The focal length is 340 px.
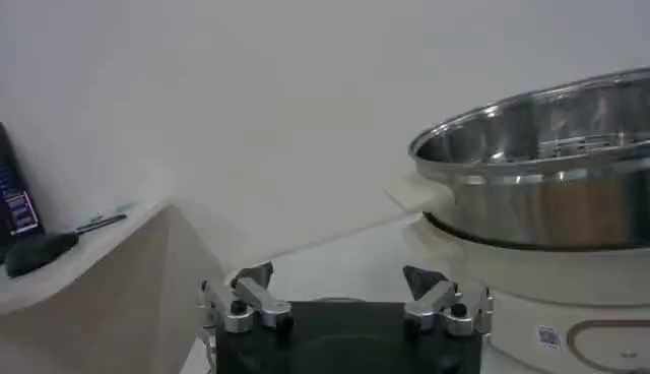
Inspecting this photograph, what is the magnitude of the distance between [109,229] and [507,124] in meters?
0.682

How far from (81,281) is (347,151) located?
0.718 m

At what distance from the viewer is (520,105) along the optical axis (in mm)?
455

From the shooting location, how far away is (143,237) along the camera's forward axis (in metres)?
0.778

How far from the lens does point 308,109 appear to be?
27.21 inches

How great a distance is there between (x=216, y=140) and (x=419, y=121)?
43.0cm

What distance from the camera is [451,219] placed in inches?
12.09

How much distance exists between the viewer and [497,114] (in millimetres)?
461

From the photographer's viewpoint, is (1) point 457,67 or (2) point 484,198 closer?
(2) point 484,198

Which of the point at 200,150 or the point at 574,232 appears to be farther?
the point at 200,150

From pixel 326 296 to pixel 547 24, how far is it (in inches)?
25.98

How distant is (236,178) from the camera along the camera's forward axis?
2.416 ft

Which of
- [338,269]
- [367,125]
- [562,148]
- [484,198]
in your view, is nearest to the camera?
[484,198]

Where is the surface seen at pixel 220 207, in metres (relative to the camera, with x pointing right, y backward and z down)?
(-0.231, -0.757, 0.046)

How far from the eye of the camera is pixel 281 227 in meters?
0.769

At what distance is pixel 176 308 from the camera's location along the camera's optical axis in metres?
0.839

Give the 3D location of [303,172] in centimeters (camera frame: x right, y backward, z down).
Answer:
(-4.3, -73.1, -3.3)

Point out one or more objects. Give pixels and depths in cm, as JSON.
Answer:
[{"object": "steel steamer", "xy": [548, 173], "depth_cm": 22.5}]
